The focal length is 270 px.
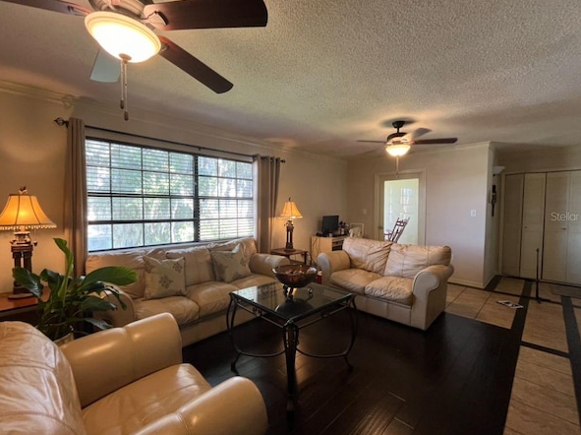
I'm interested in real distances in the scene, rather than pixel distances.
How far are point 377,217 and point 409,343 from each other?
134 inches

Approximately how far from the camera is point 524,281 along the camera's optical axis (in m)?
4.92

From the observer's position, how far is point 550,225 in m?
4.88

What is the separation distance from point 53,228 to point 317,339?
9.18 ft

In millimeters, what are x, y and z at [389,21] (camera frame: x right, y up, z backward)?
(560, 1108, -1529)

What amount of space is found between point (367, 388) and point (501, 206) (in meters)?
5.07

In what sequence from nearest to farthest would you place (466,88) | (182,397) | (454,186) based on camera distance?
(182,397), (466,88), (454,186)

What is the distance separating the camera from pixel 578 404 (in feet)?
6.20

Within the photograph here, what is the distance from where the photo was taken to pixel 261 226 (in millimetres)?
4288

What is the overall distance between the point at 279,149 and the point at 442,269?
3.08m

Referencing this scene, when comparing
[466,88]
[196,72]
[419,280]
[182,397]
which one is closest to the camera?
[182,397]

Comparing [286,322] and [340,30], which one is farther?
[286,322]

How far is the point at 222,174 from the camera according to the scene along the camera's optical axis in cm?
400

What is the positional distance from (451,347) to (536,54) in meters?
2.47

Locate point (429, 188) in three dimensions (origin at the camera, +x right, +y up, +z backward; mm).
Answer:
(2558, 536, -5027)

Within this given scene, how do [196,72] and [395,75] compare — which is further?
[395,75]

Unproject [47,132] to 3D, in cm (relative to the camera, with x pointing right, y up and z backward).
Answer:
(-231, 81, -253)

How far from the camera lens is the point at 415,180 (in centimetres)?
533

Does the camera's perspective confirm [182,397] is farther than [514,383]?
No

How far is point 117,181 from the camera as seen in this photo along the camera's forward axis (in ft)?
9.92

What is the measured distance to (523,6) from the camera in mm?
1405

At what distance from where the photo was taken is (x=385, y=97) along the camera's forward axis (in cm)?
260

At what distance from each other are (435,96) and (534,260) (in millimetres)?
4402
